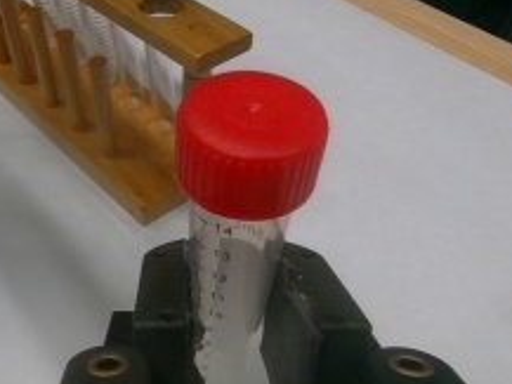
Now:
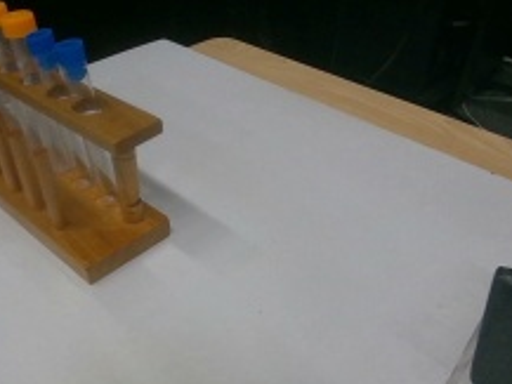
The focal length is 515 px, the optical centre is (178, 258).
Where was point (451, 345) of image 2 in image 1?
out of view
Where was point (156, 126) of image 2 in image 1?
[246, 40]
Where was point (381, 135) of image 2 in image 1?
[470, 73]
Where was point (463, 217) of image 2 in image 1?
out of view
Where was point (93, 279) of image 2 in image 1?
[147, 220]
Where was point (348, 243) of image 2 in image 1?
[438, 201]
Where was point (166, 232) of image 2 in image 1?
hidden
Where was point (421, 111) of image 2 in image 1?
[507, 48]
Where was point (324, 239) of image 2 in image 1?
[411, 193]
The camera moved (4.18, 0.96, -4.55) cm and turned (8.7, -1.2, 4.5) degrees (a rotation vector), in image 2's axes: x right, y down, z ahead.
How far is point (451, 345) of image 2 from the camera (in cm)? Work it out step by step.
In image 1: out of view, so can't triangulate
Estimated depth ≈ 27.2 cm
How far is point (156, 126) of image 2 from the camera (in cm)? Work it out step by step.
In image 1: (246, 40)
Lens distortion: small
Without the rotation = (246, 40) rotated by (-8.7, 1.2, -4.5) degrees = (240, 122)
Parallax in x = 240 − 156 = 84 px
Pixels from centre = 240 − 178 = 62 px
Depth = (focal length × move right − pixels from centre × move ahead) / parallax = (515 × 4.18 − 62 × (-4.55)) / 84 = (2152.7 − (-282.1)) / 84 = 2434.8 / 84 = 29.0 cm
